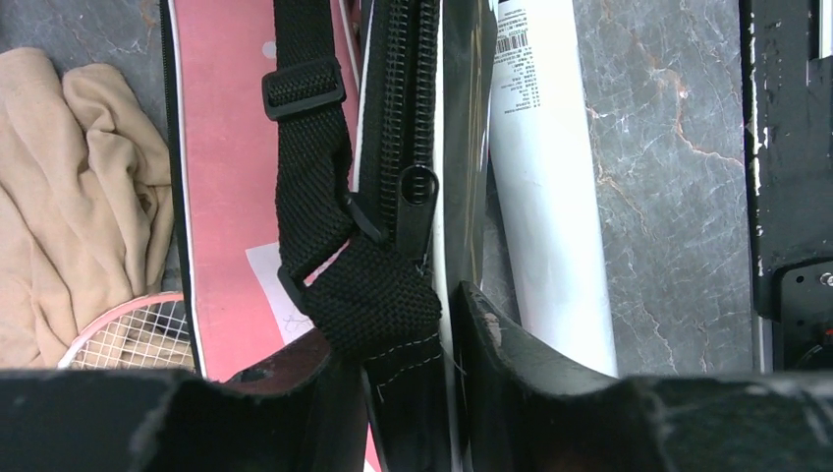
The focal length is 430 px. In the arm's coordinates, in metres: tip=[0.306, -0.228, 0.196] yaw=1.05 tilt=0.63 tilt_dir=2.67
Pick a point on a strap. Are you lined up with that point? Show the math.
Strap: pixel (363, 295)
Going straight down, the gripper lands at: (417, 290)
Error right in the picture ≈ -0.007 m
Error up in the picture ≈ 0.021 m
Picture right, in the arm's axes = (cos(yaw), sin(yaw)) = (cos(1.05), sin(1.05)) = (0.498, 0.867)
Picture up, in the arm's axes = (-sin(yaw), cos(yaw)) = (-0.867, 0.498)
Move = error right × picture right + error up × picture up = -0.007 × (0.498, 0.867) + 0.021 × (-0.867, 0.498) = (-0.022, 0.004) m
New position = tip + move = (0.306, -0.228) + (-0.022, 0.004) = (0.284, -0.224) m
Length of the move = √((-0.022)² + 0.004²) = 0.022 m
Lined up (within 0.02 m)? 0.022 ≥ 0.02, so no
